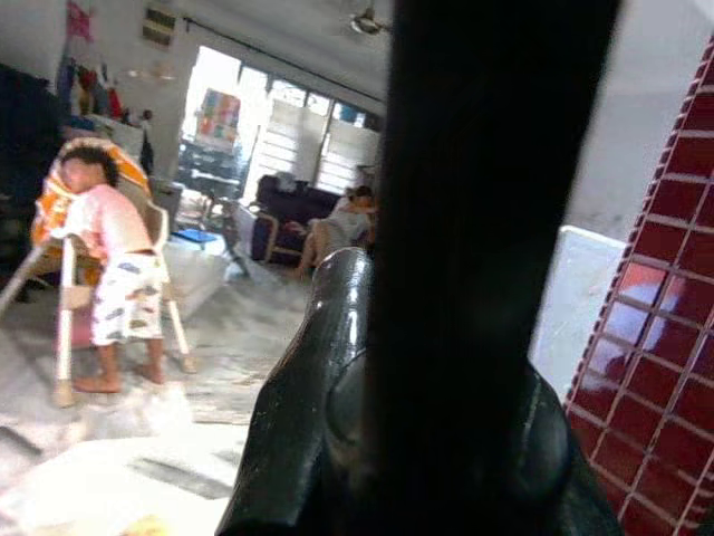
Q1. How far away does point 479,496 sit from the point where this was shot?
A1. 0.058m

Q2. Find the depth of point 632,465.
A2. 0.525m

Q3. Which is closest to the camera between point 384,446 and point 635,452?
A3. point 384,446

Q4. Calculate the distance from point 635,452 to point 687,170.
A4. 0.340m

